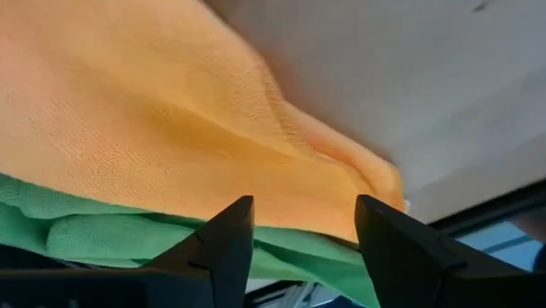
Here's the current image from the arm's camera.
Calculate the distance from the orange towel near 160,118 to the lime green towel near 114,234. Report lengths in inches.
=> Just about 4.1 inches.
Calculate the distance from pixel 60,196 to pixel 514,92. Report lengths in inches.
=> Just about 10.5 inches.
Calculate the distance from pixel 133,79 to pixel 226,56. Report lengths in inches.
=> Just about 1.9 inches.
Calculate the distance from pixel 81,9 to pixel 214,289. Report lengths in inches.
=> Just about 5.0 inches.
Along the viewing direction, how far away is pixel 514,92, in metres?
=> I'd estimate 0.163 metres.
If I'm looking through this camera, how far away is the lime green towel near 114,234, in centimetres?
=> Approximately 20.3 centimetres.
